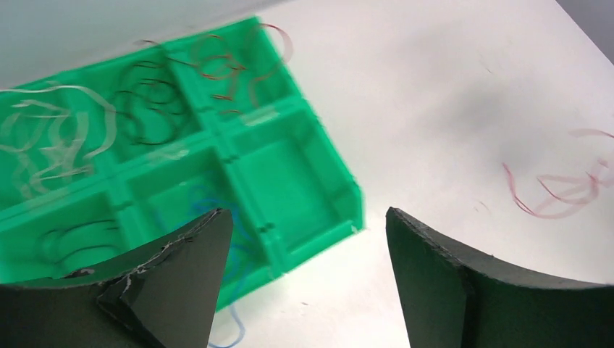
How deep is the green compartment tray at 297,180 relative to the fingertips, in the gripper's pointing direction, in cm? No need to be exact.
Approx. 20 centimetres.
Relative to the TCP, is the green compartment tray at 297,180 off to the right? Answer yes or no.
no
